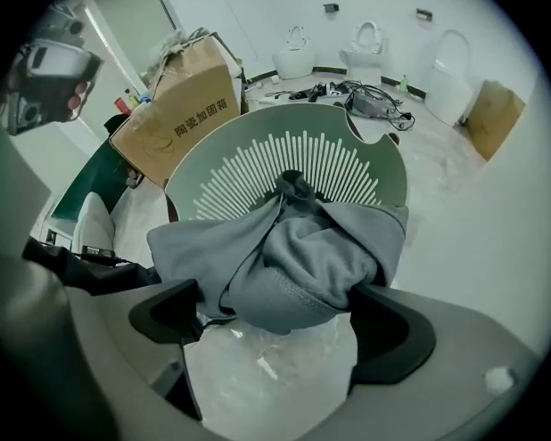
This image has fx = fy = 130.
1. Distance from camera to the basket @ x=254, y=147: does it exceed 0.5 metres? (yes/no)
no
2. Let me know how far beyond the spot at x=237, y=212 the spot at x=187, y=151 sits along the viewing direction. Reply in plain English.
It's 0.287 metres deeper.
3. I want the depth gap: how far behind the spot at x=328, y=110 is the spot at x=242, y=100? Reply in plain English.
Approximately 0.516 metres.
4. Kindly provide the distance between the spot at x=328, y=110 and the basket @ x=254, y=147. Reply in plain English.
Approximately 0.181 metres.
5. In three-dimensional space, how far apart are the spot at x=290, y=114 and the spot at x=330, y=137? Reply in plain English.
Roughly 0.097 metres in a straight line.
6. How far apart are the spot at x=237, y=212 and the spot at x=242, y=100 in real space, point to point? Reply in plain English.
About 0.874 metres, straight-line.
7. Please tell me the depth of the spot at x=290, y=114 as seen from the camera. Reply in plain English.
Around 0.236 metres.
